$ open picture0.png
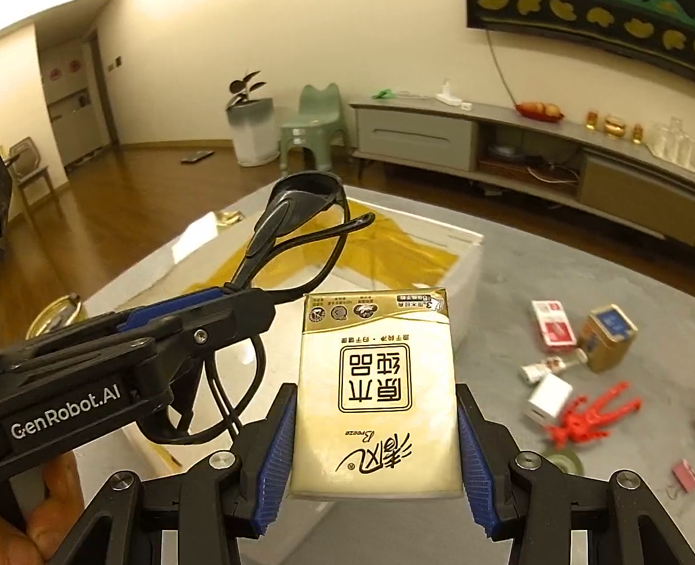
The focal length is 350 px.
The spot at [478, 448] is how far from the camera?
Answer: 77 mm
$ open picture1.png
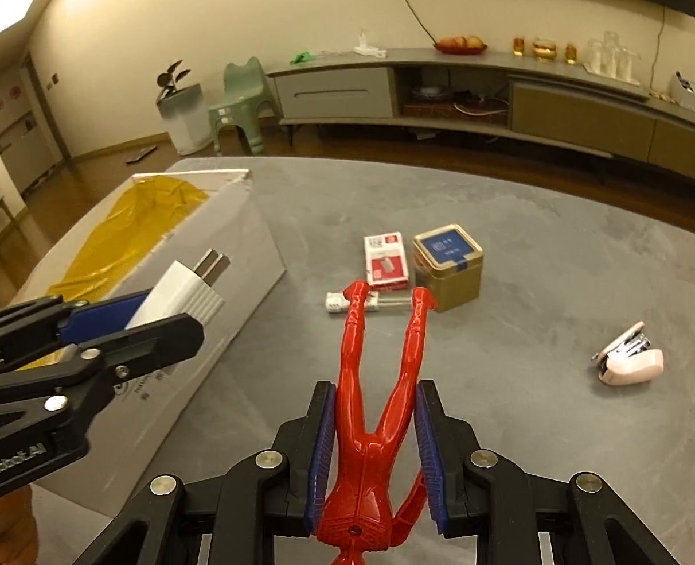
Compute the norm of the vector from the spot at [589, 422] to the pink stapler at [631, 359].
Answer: 58 mm
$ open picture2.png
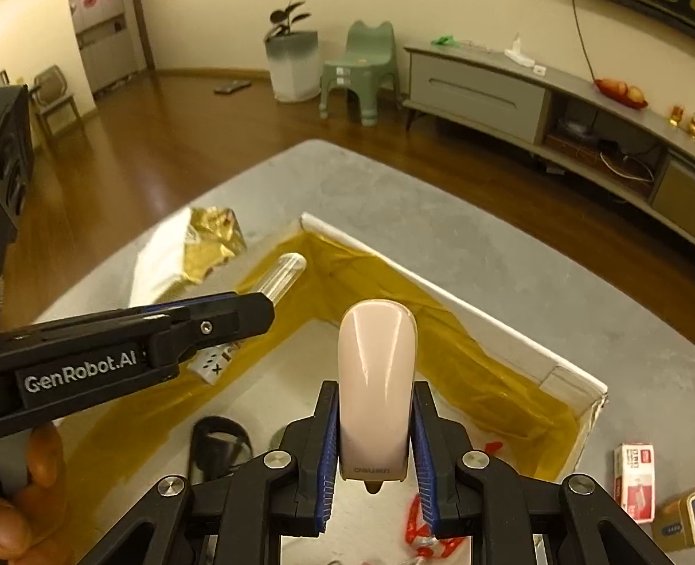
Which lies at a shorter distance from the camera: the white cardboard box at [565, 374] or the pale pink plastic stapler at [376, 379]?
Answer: the pale pink plastic stapler
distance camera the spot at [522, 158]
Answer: 1388 mm
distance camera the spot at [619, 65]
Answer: 886 mm
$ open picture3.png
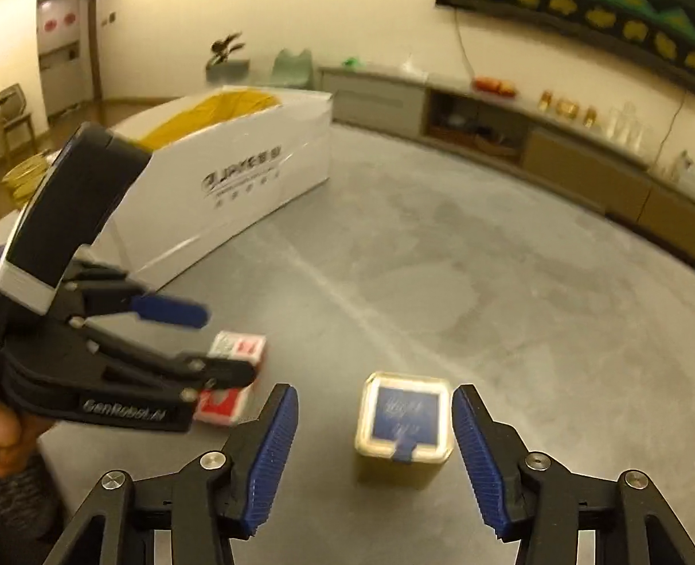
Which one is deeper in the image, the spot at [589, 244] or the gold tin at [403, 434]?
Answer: the spot at [589, 244]
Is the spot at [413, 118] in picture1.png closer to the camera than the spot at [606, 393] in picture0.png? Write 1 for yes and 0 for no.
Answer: 0
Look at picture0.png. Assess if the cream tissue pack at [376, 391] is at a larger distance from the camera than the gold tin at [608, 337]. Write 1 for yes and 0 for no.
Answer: 0
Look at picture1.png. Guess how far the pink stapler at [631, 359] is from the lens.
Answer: 195 mm
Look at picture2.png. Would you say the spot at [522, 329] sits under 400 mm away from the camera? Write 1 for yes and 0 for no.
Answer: 1
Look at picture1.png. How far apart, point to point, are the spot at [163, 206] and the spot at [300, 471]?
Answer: 409 mm
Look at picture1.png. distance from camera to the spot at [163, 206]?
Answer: 391 mm
